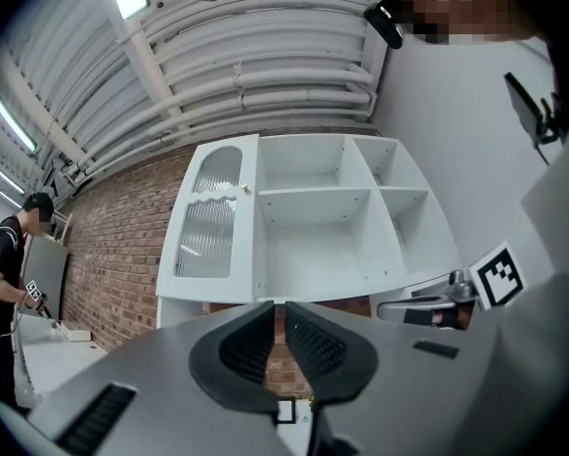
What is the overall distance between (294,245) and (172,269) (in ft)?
1.533

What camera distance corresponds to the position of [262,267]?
1.591ft

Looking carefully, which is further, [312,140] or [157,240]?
[157,240]

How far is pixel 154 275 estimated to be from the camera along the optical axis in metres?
0.677

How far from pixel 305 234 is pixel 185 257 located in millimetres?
479

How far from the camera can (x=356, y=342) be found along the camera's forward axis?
0.053 metres

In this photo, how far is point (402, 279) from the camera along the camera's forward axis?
0.336 m

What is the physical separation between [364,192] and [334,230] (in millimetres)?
234

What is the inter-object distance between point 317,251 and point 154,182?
1.420 metres

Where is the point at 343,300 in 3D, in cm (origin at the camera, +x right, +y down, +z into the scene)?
(26.4, 32.2, 59.4)

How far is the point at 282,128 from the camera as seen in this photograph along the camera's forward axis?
1163 mm

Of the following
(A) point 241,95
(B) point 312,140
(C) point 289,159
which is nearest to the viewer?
(B) point 312,140

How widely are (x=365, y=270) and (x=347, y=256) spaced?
0.317 ft

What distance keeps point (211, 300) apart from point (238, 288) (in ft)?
0.254

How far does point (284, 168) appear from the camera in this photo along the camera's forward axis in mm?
762

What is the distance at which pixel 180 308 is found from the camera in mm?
401

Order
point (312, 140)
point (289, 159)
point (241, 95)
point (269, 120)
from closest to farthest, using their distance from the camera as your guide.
point (312, 140)
point (289, 159)
point (241, 95)
point (269, 120)

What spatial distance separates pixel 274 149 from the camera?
2.127 ft

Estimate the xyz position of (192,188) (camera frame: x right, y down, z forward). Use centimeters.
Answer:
(-33.9, -14.7, 47.9)

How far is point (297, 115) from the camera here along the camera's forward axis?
111.5 cm

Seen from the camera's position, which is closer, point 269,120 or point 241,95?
point 241,95

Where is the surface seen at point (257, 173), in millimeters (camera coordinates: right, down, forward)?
(-96, -197, 510)

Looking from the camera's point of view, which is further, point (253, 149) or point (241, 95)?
point (241, 95)
